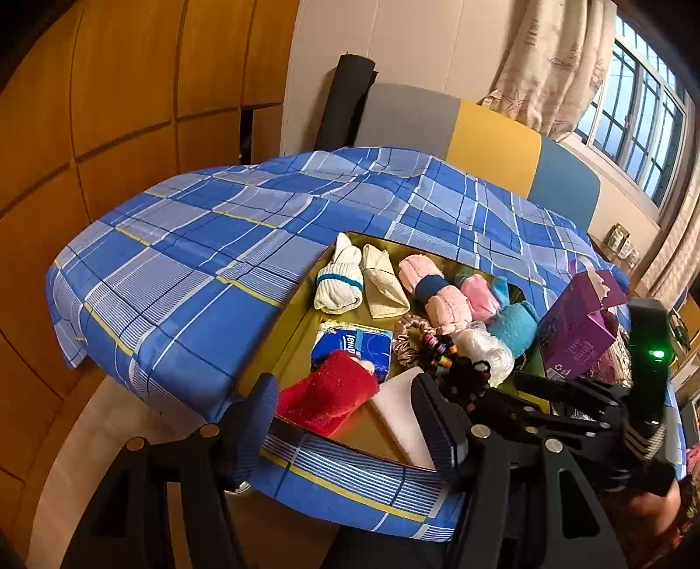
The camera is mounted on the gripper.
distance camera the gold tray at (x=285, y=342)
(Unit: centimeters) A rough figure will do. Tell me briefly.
Measured from the camera, the gold tray at (x=285, y=342) is 27 centimeters away.
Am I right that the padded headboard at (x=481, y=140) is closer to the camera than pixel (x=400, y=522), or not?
no
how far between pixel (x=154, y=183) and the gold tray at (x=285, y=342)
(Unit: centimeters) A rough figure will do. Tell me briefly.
The Euclidean distance from pixel (x=154, y=183) to the gold tray at (x=285, y=342) measures 80 centimeters.
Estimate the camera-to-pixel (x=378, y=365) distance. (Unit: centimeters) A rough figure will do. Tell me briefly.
Looking through the camera, pixel (x=378, y=365) is about 24 centimeters away.
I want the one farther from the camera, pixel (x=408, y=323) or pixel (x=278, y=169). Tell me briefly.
When pixel (x=408, y=323) and pixel (x=278, y=169) are compared by camera distance, the farther is pixel (x=278, y=169).
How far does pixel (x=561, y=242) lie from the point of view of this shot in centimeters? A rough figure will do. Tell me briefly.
Pixel (x=561, y=242) has a depth from the camera of 64 centimeters.
